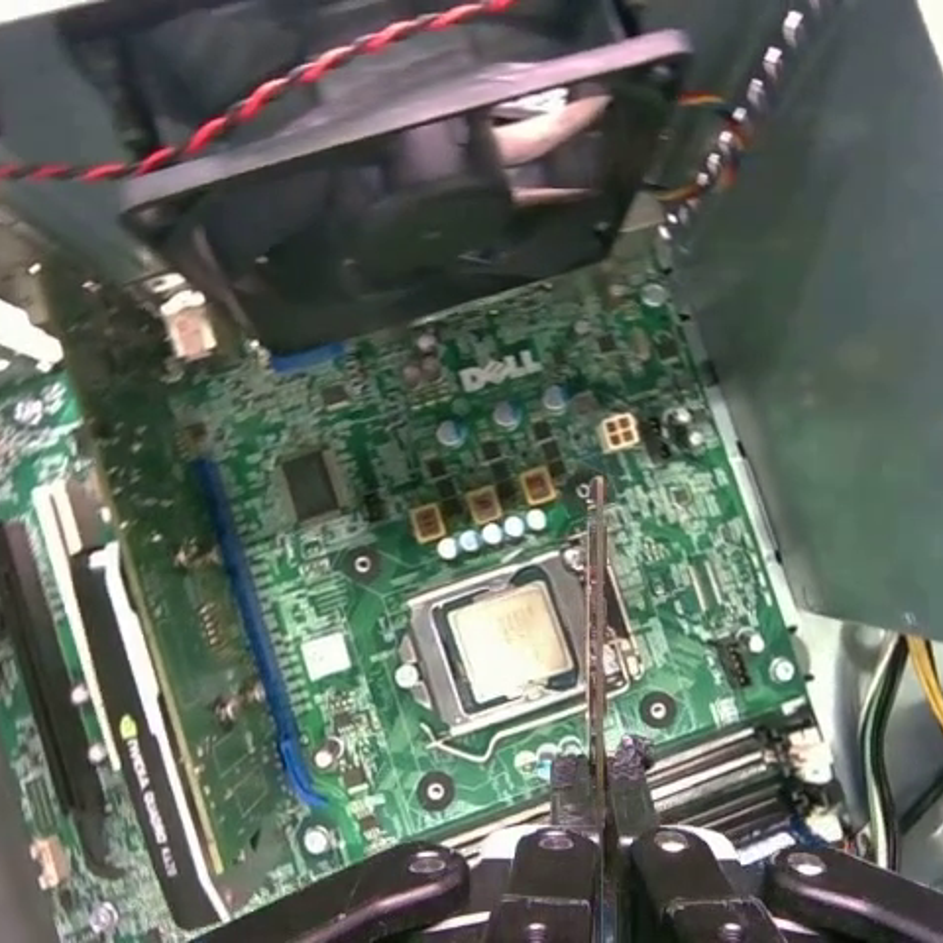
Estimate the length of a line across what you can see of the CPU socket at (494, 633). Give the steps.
Actual size ≈ 4.5 cm
Endpoints: (475, 576), (521, 714)
Apparent size = sqrt((521 - 475)^2 + (714 - 576)^2) = 145 px
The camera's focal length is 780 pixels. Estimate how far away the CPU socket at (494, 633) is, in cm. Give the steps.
Distance from the camera = focal length * actual size / apparent size = 780 * 4.5 / 145 = 24.2 cm
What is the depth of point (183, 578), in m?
0.198
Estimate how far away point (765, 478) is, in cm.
25.9
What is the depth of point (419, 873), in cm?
9.5
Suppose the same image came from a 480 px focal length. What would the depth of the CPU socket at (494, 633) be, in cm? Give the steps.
Distance from the camera = focal length * actual size / apparent size = 480 * 4.5 / 145 = 14.9 cm
